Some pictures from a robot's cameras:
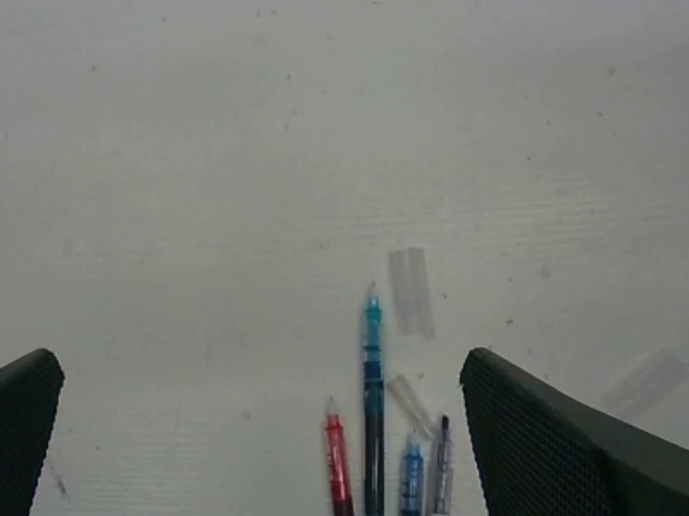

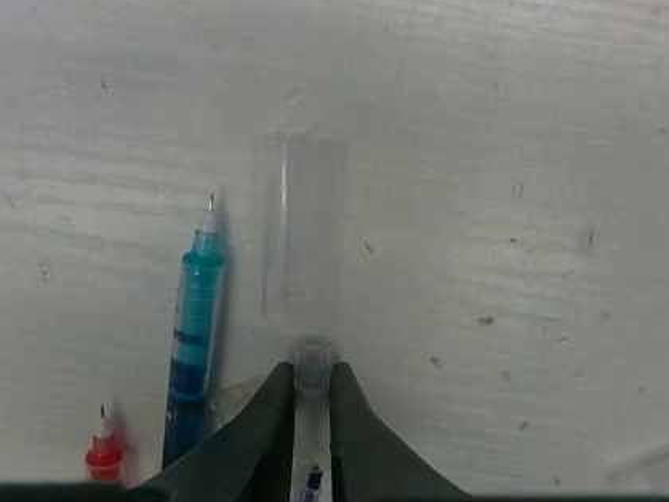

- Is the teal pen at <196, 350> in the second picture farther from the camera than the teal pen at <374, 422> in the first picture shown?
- No
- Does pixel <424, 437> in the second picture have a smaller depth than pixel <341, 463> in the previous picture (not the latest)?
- Yes
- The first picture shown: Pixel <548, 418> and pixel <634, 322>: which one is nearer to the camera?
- Pixel <548, 418>
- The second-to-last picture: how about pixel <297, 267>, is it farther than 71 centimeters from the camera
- No
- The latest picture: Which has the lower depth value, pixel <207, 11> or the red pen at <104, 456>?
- Pixel <207, 11>
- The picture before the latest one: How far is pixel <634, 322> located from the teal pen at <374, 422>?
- About 13.5 centimeters
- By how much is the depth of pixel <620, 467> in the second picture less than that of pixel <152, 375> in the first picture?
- 16.3 centimeters
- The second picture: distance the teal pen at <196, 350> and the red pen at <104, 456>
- About 4.0 centimeters
